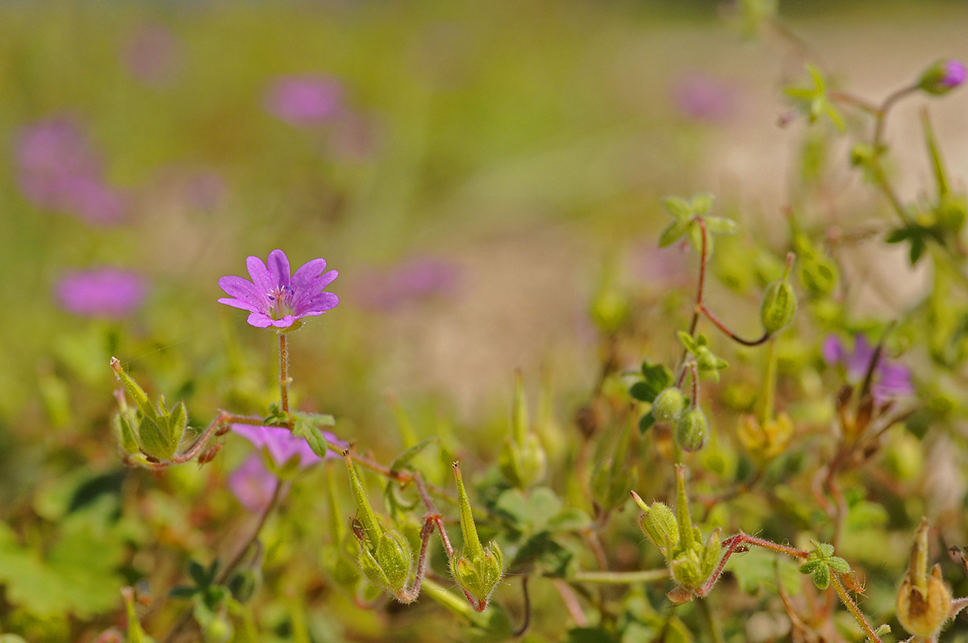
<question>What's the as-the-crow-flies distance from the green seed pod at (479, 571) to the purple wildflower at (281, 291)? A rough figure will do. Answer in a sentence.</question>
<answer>The green seed pod at (479, 571) and the purple wildflower at (281, 291) sit about 4 cm from each other.</answer>
